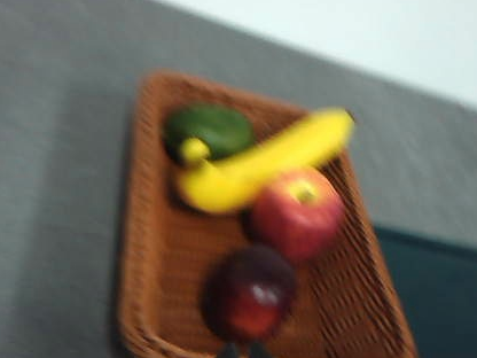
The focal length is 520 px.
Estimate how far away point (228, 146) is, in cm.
43.9
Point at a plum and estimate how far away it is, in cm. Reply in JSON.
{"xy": [250, 292], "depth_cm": 32.5}
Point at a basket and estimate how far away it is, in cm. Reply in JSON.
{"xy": [155, 246], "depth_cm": 35.3}
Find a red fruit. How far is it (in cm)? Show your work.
Position in the image: (298, 212)
Opposite edges: (270, 185), (327, 246)
Apparent span = sqrt((327 - 270)^2 + (246 - 185)^2) = 83 px
Actual span ≈ 6.4 cm
Distance = focal length * actual span / apparent span = 520 * 6.4 / 83 = 40.1 cm
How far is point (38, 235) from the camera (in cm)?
37.2
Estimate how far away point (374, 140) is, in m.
0.651
